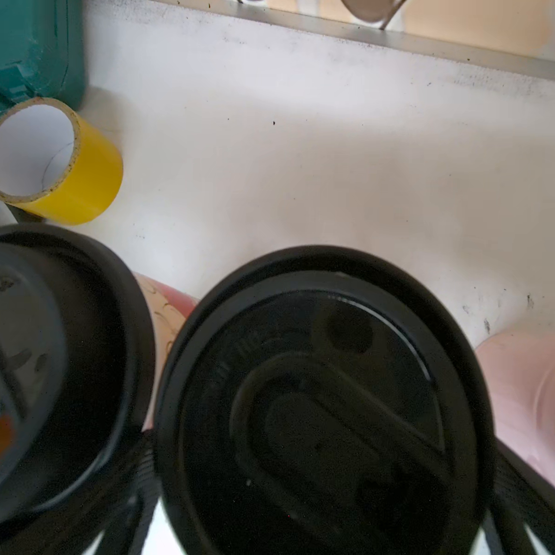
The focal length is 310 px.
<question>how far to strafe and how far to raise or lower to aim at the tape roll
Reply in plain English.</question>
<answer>Roughly 25.2cm to the left and 4.1cm up.</answer>
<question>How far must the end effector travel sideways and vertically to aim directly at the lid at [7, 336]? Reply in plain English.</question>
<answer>Move the gripper 8.1cm to the left and 3.7cm up.</answer>
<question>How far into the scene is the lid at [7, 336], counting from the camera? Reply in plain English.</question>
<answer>Around 8.2cm.</answer>
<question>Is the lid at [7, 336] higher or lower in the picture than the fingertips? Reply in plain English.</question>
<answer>The lid at [7, 336] is higher in the picture.</answer>
